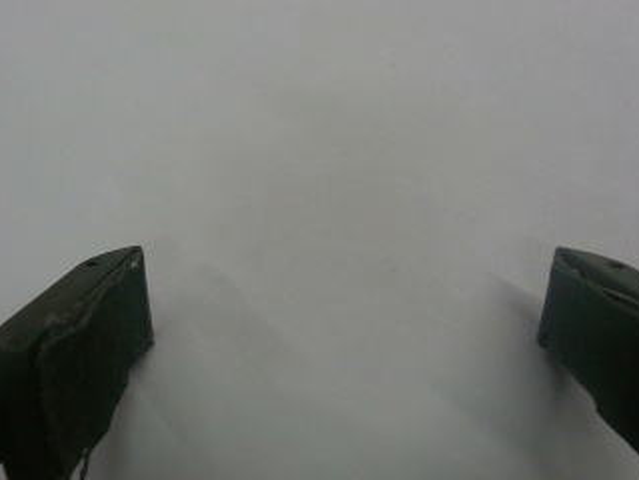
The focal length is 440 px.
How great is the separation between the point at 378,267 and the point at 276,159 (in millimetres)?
43

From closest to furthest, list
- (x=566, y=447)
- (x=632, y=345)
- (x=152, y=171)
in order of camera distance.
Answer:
(x=632, y=345)
(x=566, y=447)
(x=152, y=171)

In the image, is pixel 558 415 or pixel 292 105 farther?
pixel 292 105

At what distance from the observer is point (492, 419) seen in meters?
0.10

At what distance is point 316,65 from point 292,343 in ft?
0.29

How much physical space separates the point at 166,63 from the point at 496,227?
0.378 feet

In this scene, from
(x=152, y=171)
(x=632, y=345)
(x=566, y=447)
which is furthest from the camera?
(x=152, y=171)

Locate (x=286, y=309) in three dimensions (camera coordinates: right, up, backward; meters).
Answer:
(-0.009, -0.018, -0.111)

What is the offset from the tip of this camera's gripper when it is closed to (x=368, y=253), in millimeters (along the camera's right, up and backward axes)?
(8, 3, -5)

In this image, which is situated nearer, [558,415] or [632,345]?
[632,345]

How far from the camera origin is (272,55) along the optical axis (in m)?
0.14

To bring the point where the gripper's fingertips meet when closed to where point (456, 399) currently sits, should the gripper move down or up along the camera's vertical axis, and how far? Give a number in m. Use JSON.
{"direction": "down", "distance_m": 0.031}

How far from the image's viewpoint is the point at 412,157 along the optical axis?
0.13 metres

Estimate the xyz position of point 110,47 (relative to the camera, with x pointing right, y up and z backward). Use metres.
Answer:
(-0.071, 0.065, -0.144)

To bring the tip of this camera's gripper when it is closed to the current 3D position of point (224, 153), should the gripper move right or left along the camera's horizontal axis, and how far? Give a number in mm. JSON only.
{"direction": "left", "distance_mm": 34}

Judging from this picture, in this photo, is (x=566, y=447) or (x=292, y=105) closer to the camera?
(x=566, y=447)

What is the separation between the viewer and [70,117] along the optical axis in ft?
0.43

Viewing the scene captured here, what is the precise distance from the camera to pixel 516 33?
0.15 metres

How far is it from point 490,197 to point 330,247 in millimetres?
48

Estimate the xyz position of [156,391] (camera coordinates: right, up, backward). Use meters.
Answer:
(-0.039, -0.036, -0.101)

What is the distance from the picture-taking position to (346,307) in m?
0.11

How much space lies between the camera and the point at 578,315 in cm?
7.9

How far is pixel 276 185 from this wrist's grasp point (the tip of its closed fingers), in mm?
31

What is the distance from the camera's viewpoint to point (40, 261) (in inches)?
4.46

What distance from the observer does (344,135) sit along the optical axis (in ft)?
0.43

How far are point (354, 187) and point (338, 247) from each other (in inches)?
0.75
